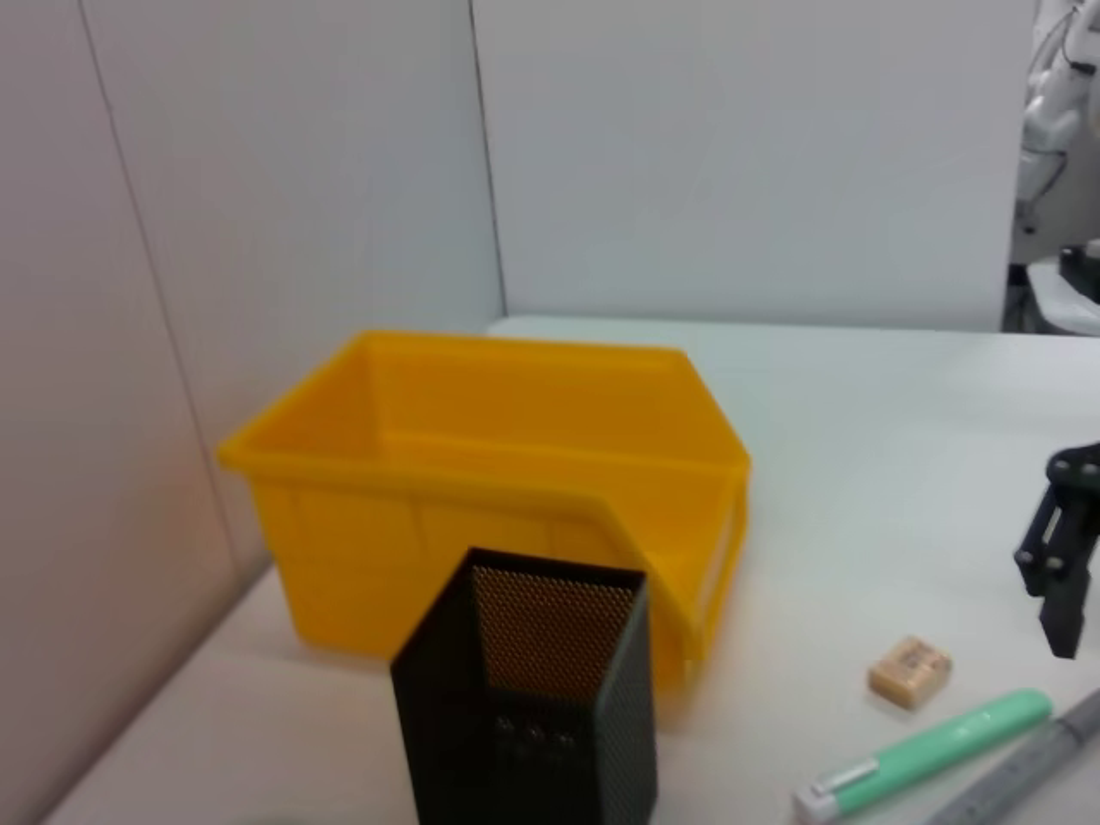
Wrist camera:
Q1. Would a 0.58 inches slot accommodate the eraser widthwise?
(1) Yes
(2) No
A1. 2

